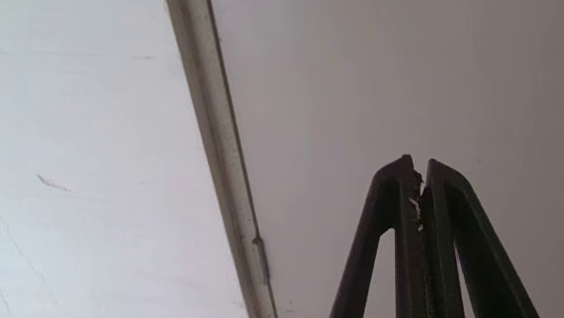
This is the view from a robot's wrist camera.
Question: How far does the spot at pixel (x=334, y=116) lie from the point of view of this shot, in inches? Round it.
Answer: The distance from the camera to the spot at pixel (x=334, y=116) is 29in.

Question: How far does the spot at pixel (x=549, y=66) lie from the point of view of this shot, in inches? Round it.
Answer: The distance from the camera to the spot at pixel (x=549, y=66) is 25in.

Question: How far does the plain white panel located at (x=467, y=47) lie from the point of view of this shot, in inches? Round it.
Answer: The distance from the camera to the plain white panel located at (x=467, y=47) is 25in.

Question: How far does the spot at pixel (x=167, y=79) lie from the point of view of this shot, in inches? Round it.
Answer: The distance from the camera to the spot at pixel (x=167, y=79) is 28in.

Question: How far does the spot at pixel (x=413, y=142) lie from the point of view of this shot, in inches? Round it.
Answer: The distance from the camera to the spot at pixel (x=413, y=142) is 29in.

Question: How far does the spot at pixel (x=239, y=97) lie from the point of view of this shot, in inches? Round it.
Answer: The distance from the camera to the spot at pixel (x=239, y=97) is 29in.

